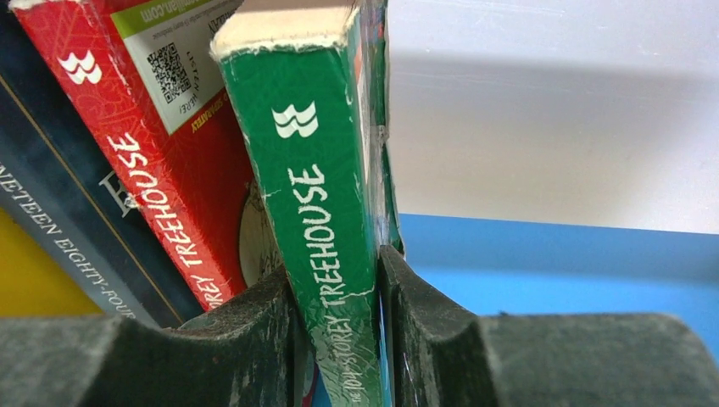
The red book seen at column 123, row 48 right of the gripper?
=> nope
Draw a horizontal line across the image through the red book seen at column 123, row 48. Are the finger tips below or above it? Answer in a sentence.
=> In the image, the finger tips are below the red book seen at column 123, row 48.
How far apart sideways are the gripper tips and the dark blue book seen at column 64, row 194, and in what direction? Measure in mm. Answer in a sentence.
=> It comes to 69 mm left.
